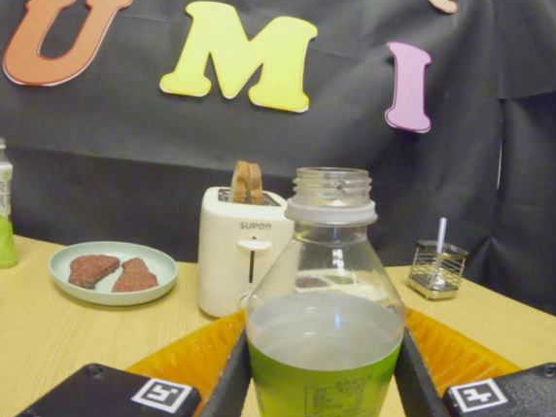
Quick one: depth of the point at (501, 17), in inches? 30.4 in
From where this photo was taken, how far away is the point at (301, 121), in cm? 66.8 cm
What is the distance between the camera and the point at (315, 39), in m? 0.655 m
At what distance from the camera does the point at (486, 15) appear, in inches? 31.3 in
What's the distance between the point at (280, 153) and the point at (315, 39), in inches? 13.5 in
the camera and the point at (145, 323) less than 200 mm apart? No
